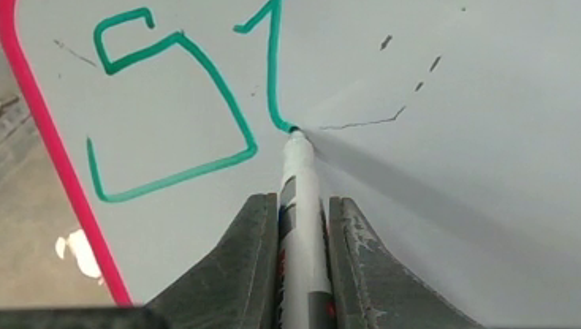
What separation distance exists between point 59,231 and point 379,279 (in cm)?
39.1

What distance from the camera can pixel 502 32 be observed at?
16.7 centimetres

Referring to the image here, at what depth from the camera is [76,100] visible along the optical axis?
203mm

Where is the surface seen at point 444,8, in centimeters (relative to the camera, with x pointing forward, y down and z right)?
(17.0, -3.9, 3.9)

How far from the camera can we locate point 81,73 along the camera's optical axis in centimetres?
20.1

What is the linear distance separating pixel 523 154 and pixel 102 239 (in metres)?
0.126

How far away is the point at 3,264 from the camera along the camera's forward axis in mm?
461

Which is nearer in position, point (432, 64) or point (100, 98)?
point (432, 64)

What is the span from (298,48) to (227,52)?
0.020m

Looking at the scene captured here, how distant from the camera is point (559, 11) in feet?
0.531

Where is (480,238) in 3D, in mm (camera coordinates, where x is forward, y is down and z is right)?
(188, 20, 52)

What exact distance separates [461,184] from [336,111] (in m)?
0.039

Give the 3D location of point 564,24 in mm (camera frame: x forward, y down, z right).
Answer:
(163, -34, 67)

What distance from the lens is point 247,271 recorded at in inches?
3.95

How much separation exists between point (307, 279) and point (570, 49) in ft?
0.317

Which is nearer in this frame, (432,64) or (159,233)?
(432,64)

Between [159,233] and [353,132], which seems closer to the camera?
[353,132]

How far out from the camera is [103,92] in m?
0.201

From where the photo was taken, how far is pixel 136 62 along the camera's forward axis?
196 millimetres

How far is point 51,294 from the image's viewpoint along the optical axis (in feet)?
1.433

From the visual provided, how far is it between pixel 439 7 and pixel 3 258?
38.2 cm
